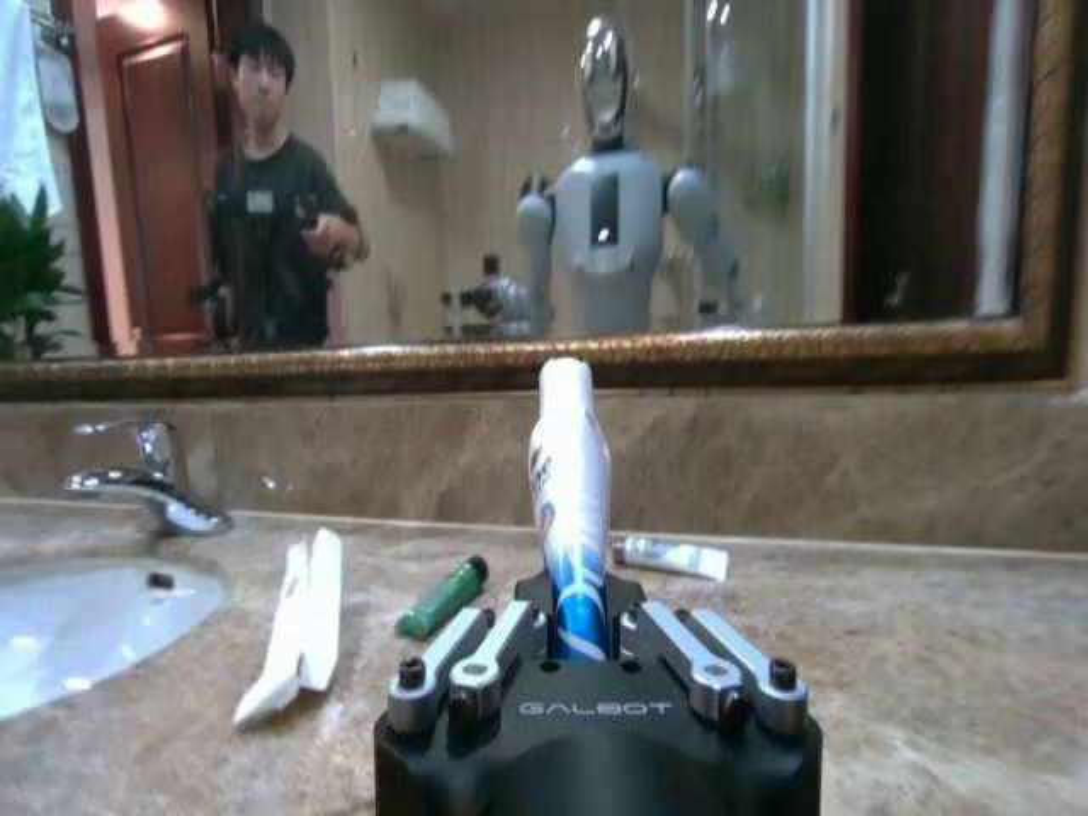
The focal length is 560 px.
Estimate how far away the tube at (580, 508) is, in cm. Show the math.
Real size: about 2.9 cm
Edges: (534, 508), (609, 508)
Size in the image = 609 - 534 = 75 px
Distance from the camera = focal length * real size / size in the image = 560 * 2.9 / 75 = 21.7 cm
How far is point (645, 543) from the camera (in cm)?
57.6
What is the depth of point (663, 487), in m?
0.640
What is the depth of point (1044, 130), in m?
0.473
